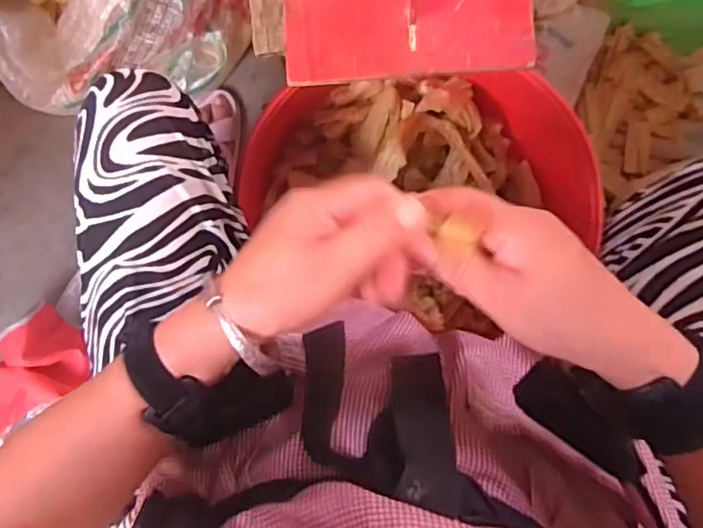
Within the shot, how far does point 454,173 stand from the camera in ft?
2.101

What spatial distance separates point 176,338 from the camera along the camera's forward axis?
312 millimetres

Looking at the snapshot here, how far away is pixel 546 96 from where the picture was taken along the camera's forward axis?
1.797 ft

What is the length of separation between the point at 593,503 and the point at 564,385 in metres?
0.078

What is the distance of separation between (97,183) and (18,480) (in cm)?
21.3

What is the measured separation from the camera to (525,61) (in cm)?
43.8

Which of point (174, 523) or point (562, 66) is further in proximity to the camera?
point (562, 66)

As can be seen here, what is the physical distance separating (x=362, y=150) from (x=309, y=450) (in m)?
0.341

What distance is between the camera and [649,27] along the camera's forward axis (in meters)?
0.812

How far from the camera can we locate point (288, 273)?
0.303 m

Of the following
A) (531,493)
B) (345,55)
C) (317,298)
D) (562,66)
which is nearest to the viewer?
(317,298)

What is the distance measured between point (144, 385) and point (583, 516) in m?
0.257

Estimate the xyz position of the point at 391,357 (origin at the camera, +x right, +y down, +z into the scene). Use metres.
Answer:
(0.023, 0.059, 0.427)

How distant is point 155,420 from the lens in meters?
0.320

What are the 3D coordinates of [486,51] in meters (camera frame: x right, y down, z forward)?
(0.090, -0.148, 0.435)

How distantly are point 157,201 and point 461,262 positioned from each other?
0.221 meters

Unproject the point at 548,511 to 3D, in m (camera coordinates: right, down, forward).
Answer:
(0.104, 0.134, 0.385)

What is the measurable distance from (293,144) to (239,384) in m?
0.338

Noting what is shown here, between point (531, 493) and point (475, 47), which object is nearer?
point (531, 493)

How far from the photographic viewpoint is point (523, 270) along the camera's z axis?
33.7cm

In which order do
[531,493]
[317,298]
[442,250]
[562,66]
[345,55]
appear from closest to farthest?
[317,298] → [442,250] → [531,493] → [345,55] → [562,66]

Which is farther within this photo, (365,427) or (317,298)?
(365,427)

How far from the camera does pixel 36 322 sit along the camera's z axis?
80.1 centimetres
